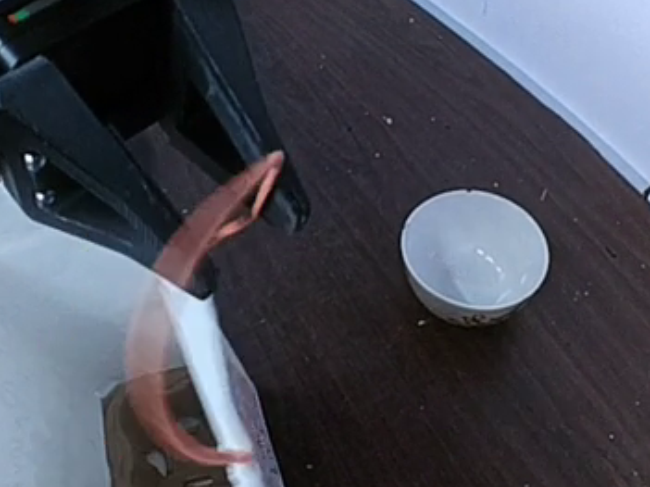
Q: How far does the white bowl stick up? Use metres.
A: In this pose, the height of the white bowl is 0.064m.
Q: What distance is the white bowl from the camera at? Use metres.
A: The distance from the camera to the white bowl is 0.517m.
